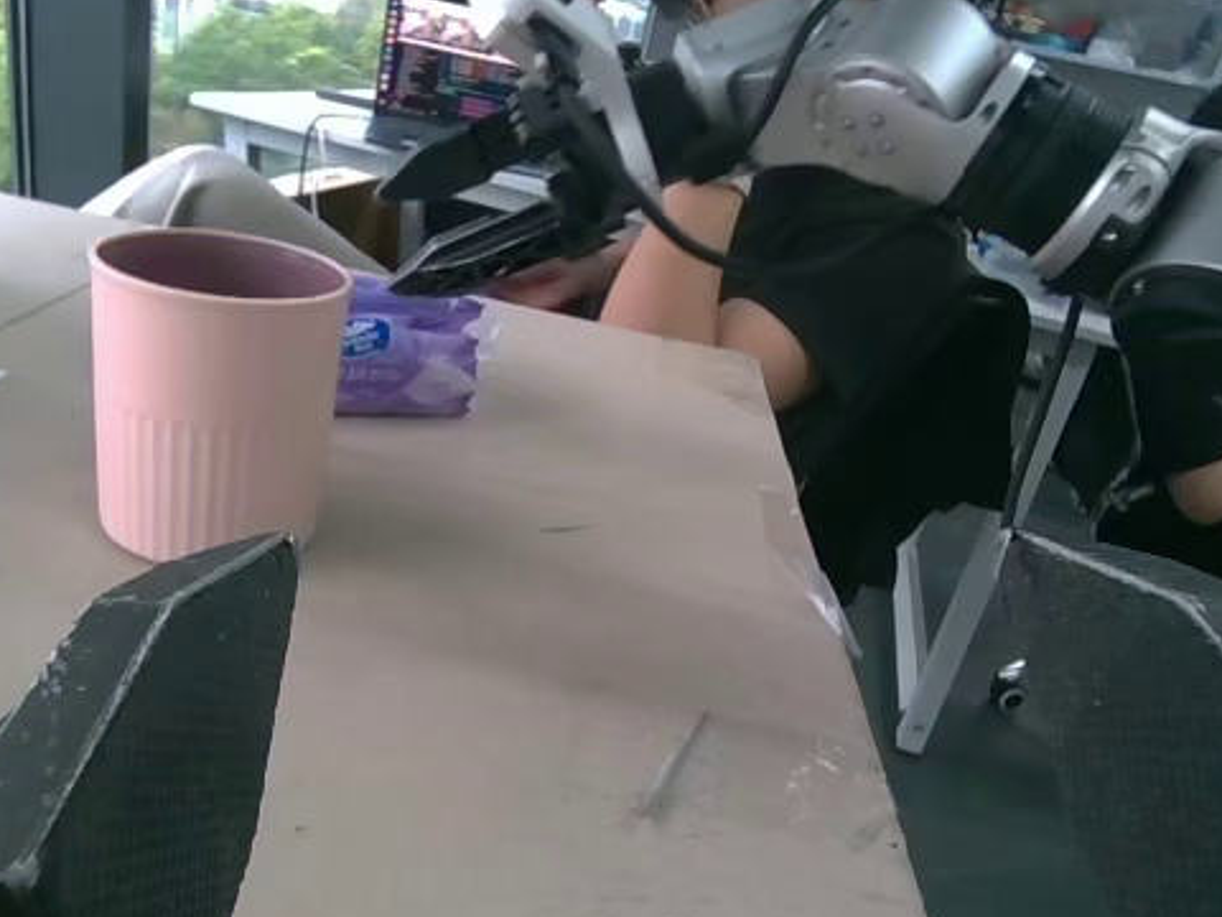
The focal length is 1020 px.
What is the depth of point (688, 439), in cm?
53.1
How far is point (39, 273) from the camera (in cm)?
56.5
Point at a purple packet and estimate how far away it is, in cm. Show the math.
Pixel: (411, 360)
Opposite edges: (405, 414), (416, 298)
Size in the image = √((416 - 405)² + (414 - 298)²) = 117 px
True size ≈ 5.5 cm
Depth = focal length × true size / size in the image = 1020 × 5.5 / 117 = 47.9 cm
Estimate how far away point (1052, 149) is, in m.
0.349
